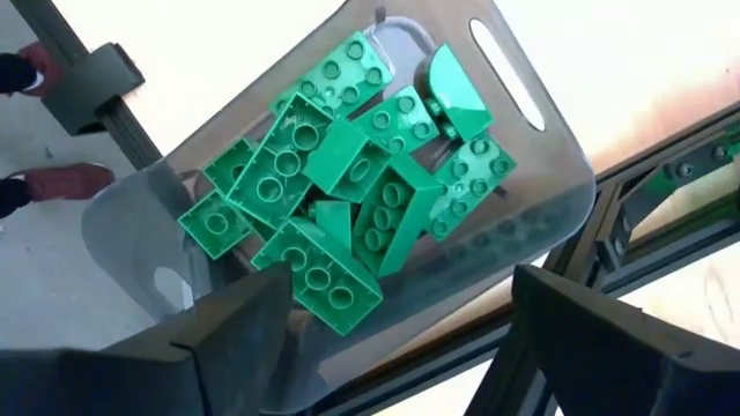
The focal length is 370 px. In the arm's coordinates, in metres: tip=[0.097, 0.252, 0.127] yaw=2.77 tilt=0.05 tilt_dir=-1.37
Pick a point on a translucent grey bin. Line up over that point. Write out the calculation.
Translucent grey bin: pixel (544, 173)
Where the gripper would land: (398, 196)
Error right in the picture ~ 0.093 m
Error up in the picture ~ 0.002 m
Picture right, in the arm's axes = (cos(yaw), sin(yaw)) = (cos(2.77), sin(2.77)) = (-0.932, 0.363)
Picture up, in the arm's axes = (-sin(yaw), cos(yaw)) = (-0.363, -0.932)
Move = error right * picture right + error up * picture up = 0.093 * (-0.932, 0.363) + 0.002 * (-0.363, -0.932) = (-0.087, 0.032) m
New position = tip + move = (0.097, 0.252) + (-0.087, 0.032) = (0.010, 0.284) m
Length of the move = sqrt((-0.087)**2 + 0.032**2) = 0.093 m
Already lined up (within 0.02 m)? 0.093 >= 0.02, so no
